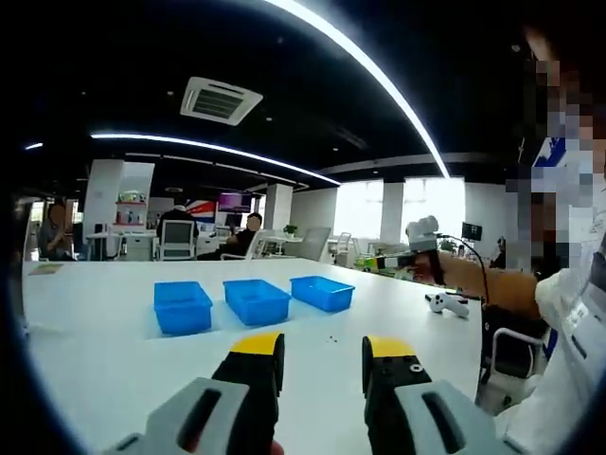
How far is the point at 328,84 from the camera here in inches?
71.49

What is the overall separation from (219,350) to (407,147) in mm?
3975

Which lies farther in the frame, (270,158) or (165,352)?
(270,158)

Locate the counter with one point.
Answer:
(85, 341)

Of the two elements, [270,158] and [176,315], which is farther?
[270,158]

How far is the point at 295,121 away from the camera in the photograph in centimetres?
269.0

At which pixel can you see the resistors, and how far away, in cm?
(330, 337), 37.4 cm

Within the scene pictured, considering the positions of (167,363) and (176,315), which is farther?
(176,315)

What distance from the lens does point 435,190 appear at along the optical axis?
11.989ft

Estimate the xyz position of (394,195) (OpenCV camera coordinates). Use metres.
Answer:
(1.738, -1.115, 4.246)

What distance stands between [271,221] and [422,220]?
195.81 inches

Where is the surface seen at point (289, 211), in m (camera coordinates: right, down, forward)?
(-0.780, -0.907, 5.448)

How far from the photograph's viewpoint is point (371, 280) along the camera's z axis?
0.937 metres

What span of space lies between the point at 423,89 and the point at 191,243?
345.1 centimetres

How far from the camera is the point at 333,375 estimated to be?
25.2cm

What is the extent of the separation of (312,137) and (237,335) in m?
3.550

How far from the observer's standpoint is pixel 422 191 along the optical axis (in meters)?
3.831

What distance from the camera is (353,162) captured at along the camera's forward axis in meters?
4.242

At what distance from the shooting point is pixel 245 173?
5.057 meters
